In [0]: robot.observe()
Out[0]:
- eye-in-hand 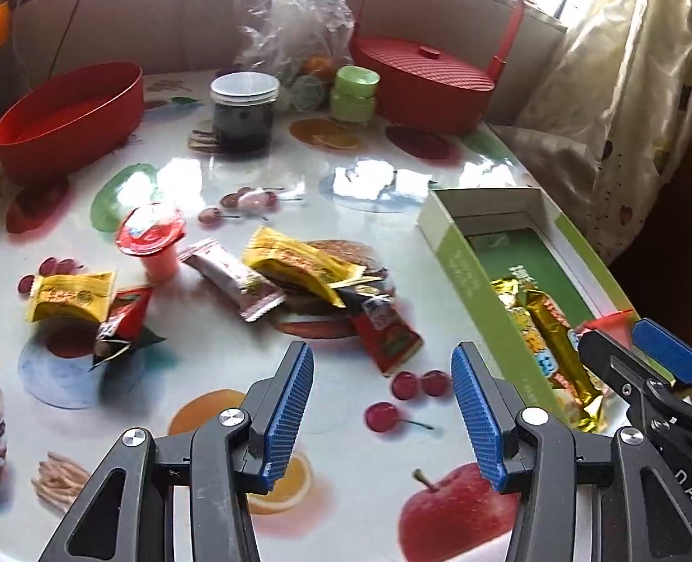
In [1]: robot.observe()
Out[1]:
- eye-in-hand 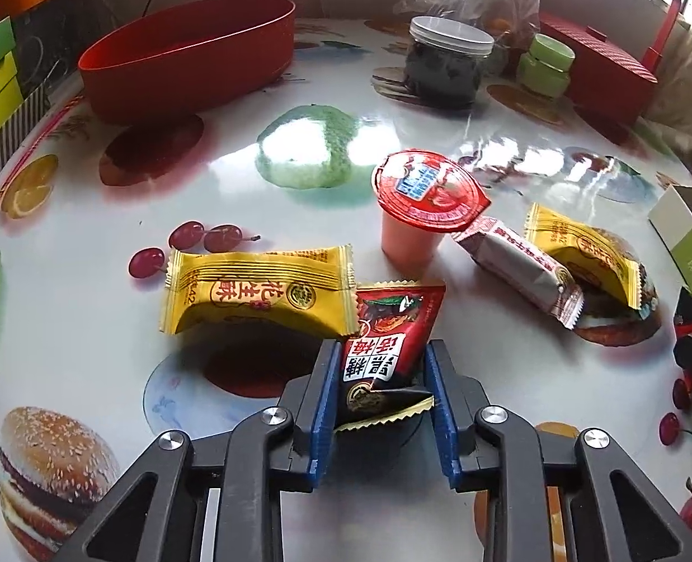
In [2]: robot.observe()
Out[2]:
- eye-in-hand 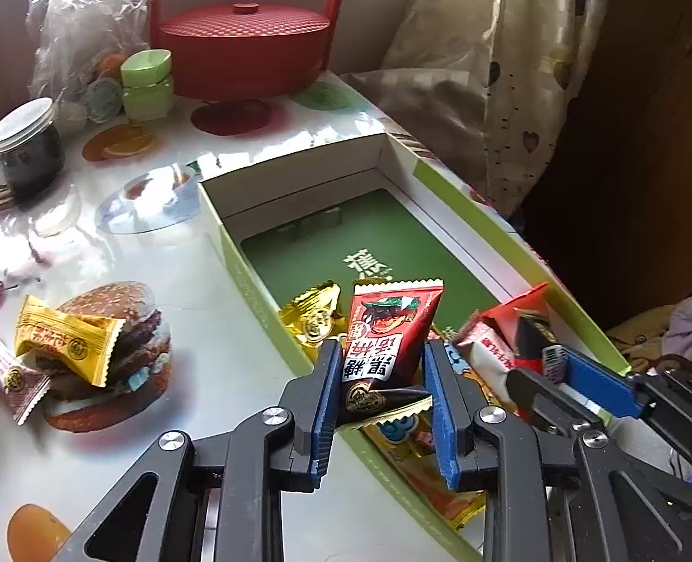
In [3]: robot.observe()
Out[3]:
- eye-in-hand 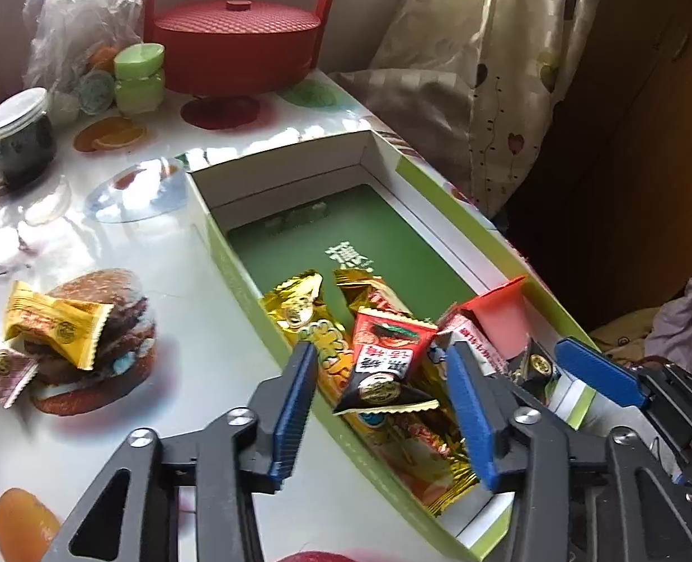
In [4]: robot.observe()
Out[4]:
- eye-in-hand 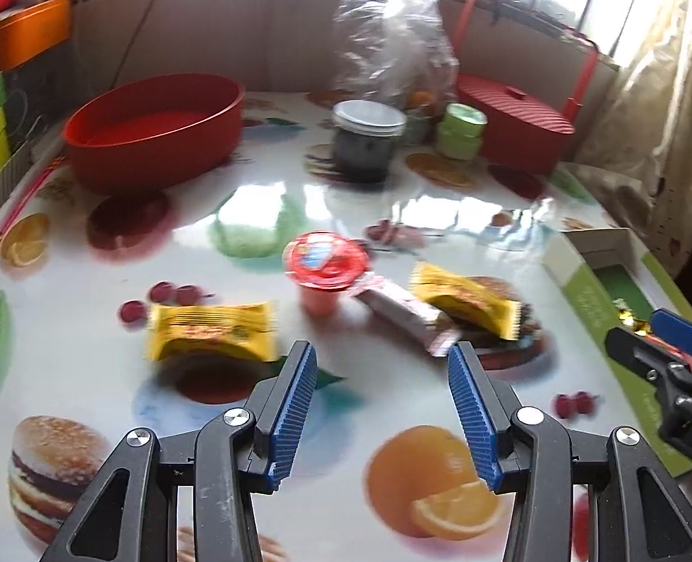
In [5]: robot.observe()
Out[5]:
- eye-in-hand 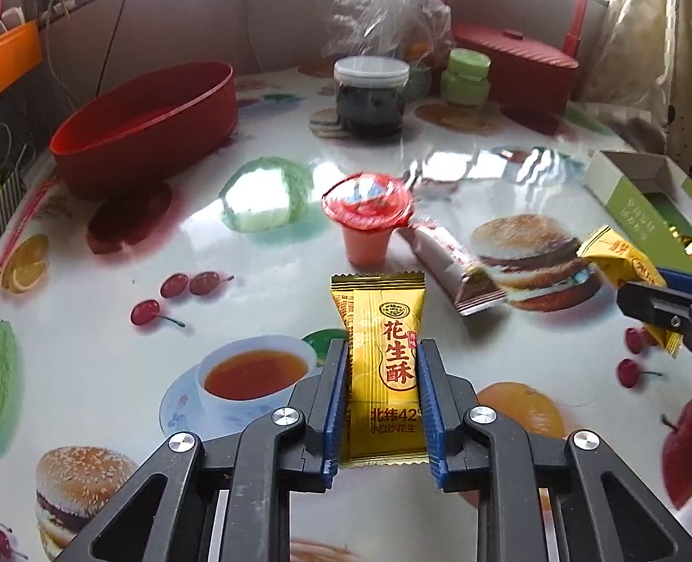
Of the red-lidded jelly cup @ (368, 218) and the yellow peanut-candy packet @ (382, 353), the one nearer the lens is the yellow peanut-candy packet.
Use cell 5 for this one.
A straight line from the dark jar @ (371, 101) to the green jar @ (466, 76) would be 0.132 metres long.
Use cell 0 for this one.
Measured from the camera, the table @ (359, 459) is 0.174 metres away.
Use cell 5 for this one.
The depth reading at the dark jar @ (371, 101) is 0.279 metres.
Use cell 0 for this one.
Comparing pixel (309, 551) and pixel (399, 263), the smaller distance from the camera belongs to pixel (309, 551).
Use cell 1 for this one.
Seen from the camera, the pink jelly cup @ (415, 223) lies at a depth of 0.119 metres.
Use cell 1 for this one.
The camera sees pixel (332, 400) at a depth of 0.093 metres.
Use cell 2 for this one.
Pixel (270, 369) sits 0.166 metres from the camera.
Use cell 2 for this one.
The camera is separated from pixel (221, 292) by 0.186 metres.
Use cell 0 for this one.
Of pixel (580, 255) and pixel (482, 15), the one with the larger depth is pixel (482, 15).
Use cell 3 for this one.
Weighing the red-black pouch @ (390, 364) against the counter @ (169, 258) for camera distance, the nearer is the red-black pouch.
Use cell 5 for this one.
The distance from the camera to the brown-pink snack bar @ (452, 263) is 0.178 metres.
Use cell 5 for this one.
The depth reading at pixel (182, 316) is 0.180 metres.
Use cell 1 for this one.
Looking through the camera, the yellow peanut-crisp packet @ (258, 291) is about 0.126 metres away.
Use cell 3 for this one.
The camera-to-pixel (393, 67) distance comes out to 0.567 metres.
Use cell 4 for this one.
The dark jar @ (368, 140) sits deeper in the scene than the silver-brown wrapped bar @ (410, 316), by 0.099 metres.
